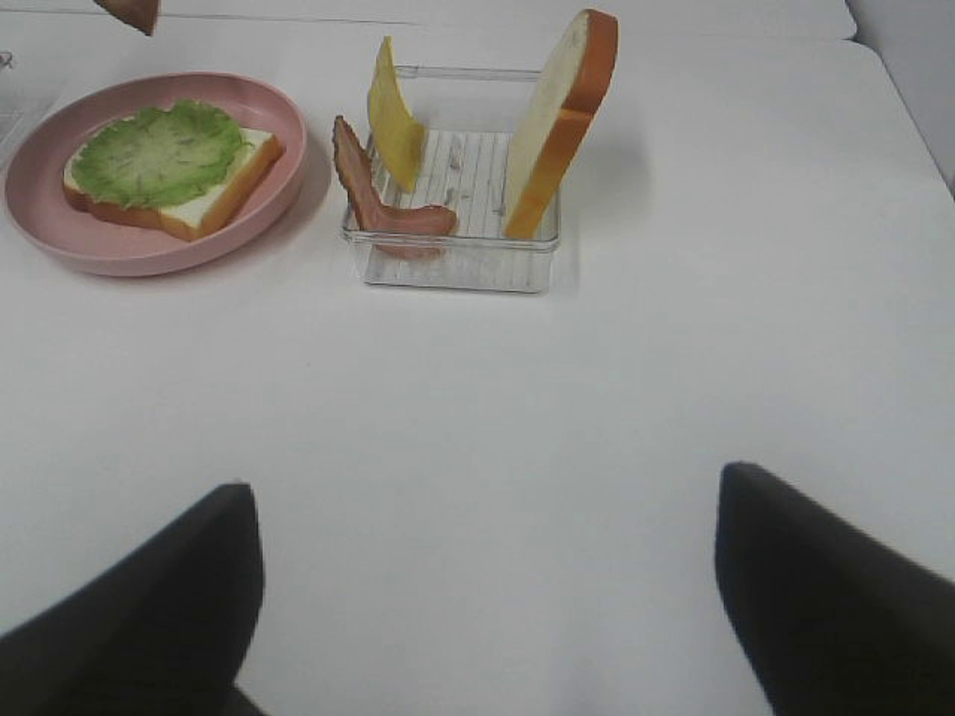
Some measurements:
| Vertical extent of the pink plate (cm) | 3.1 |
